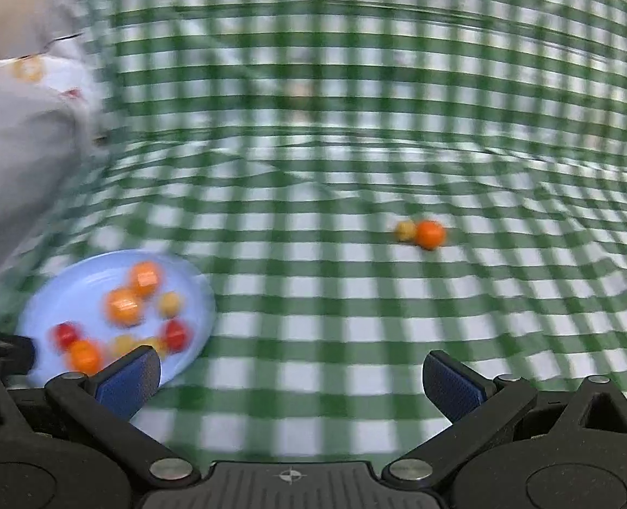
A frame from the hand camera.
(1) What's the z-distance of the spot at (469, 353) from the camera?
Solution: 36.9 cm
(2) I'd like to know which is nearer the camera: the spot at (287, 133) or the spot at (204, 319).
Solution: The spot at (204, 319)
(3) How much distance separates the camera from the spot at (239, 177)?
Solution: 59.1 cm
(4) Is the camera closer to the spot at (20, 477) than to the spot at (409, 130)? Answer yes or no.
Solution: Yes
